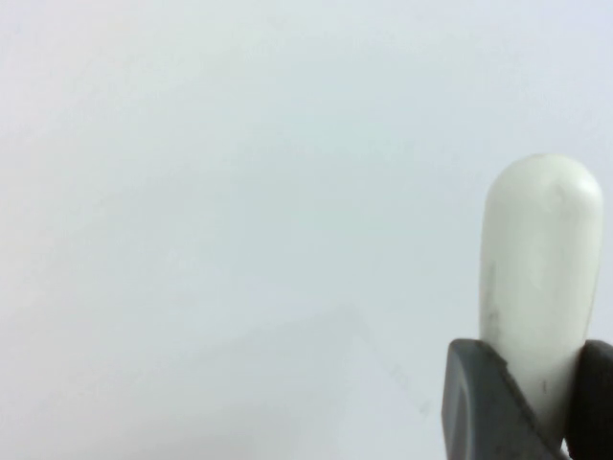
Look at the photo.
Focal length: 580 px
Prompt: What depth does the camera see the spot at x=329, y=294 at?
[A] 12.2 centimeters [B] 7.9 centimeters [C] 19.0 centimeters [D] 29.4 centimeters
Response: [D] 29.4 centimeters

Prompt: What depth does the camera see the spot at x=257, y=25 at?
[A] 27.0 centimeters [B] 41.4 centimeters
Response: [A] 27.0 centimeters

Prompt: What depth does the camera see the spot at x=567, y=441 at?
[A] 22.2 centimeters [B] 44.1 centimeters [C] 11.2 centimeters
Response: [C] 11.2 centimeters

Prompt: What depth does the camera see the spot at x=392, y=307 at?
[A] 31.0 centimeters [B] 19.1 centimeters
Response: [A] 31.0 centimeters

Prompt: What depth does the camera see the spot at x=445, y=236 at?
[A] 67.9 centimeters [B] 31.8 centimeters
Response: [B] 31.8 centimeters

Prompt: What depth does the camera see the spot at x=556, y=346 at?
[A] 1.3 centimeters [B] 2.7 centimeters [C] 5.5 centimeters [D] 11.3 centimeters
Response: [D] 11.3 centimeters

